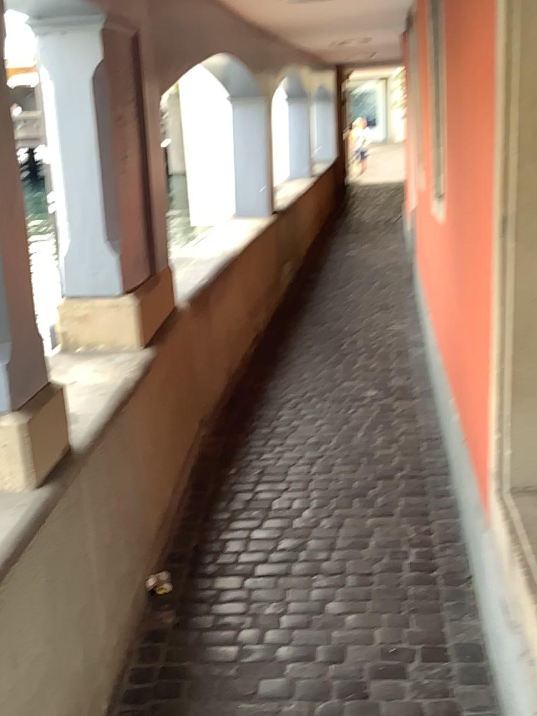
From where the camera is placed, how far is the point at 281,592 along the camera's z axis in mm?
3180

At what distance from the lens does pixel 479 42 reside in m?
2.80

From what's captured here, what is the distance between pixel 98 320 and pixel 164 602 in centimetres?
101

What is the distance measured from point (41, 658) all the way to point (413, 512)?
196cm

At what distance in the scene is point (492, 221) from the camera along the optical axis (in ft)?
8.54

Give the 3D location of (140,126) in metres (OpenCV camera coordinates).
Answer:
(-0.47, -0.85, 3.76)

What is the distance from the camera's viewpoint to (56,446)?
2.46 meters

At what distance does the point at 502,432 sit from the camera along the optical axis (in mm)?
2584

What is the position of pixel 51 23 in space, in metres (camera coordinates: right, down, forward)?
(-0.70, -1.07, 3.27)

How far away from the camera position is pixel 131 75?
3.69 meters

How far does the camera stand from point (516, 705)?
2122 mm

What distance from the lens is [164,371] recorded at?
3743mm

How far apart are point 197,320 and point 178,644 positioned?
187cm

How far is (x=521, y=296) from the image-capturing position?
249 cm

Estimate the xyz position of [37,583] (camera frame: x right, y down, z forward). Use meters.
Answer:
(-0.49, 0.48, 2.09)
